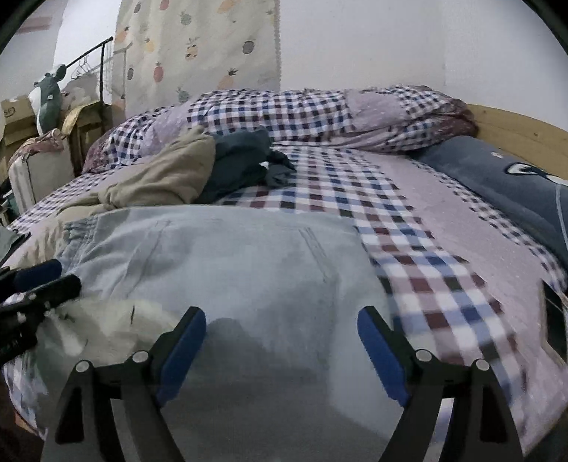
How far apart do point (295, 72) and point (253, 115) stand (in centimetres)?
58.8

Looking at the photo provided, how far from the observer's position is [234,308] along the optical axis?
13.5 centimetres

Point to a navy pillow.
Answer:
(510, 183)

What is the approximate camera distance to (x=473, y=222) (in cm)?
38.8

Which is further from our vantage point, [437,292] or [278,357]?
[437,292]

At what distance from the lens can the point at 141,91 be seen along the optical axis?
1095 millimetres

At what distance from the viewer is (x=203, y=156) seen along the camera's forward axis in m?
0.347

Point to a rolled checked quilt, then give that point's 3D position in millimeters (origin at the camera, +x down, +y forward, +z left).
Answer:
(305,111), at (-467, 805, -83)

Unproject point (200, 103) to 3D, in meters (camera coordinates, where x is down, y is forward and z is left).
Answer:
(-0.546, 0.819, 0.352)

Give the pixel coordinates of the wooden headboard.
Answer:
[528, 134]

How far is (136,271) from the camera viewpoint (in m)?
0.153

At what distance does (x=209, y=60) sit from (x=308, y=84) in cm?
62.0

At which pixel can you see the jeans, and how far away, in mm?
(220, 260), 170 mm

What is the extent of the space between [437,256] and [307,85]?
4.090ft

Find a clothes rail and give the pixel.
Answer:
(102, 70)

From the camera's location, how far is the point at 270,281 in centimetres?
15.5

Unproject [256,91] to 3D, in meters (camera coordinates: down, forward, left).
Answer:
(-0.717, 1.012, 0.138)

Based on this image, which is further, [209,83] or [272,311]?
[209,83]

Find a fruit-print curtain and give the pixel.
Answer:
(198, 41)

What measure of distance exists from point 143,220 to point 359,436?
0.261m

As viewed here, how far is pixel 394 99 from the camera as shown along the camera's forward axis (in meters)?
0.776

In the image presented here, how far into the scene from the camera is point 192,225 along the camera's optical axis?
20.1 cm

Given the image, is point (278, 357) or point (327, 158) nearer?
point (278, 357)
